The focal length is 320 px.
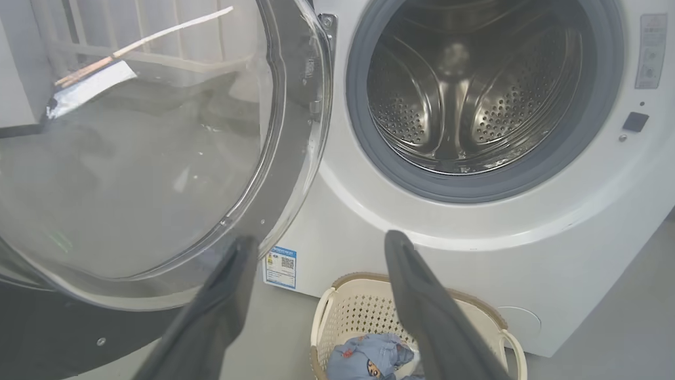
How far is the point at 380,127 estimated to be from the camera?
468mm

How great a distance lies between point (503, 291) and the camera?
531 millimetres

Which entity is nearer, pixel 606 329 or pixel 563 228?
pixel 563 228

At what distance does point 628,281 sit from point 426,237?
685 millimetres

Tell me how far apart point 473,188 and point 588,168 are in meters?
0.141

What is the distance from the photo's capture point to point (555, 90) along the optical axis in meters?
0.409

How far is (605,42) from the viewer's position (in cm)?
35.4

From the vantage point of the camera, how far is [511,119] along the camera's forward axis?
45.1 centimetres

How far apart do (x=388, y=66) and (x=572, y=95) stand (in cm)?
22.7

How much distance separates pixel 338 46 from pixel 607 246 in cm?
45.7

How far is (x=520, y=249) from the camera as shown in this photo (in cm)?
48.6

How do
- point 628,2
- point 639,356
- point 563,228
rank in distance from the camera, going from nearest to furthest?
1. point 628,2
2. point 563,228
3. point 639,356

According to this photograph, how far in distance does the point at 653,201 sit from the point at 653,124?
10.1 cm

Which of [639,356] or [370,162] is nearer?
[370,162]

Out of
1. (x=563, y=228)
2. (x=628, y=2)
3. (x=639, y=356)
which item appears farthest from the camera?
(x=639, y=356)

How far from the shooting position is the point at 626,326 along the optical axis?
2.304 ft

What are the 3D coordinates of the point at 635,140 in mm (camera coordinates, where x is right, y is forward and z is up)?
(362, 392, 60)

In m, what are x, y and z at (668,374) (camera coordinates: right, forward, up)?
(0.632, 0.606, -0.352)

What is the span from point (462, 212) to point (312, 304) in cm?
34.6

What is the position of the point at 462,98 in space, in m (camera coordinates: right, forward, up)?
(0.177, 0.463, 0.128)

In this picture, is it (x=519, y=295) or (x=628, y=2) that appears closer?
(x=628, y=2)

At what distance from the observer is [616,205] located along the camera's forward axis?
1.388 ft

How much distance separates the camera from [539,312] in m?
0.537
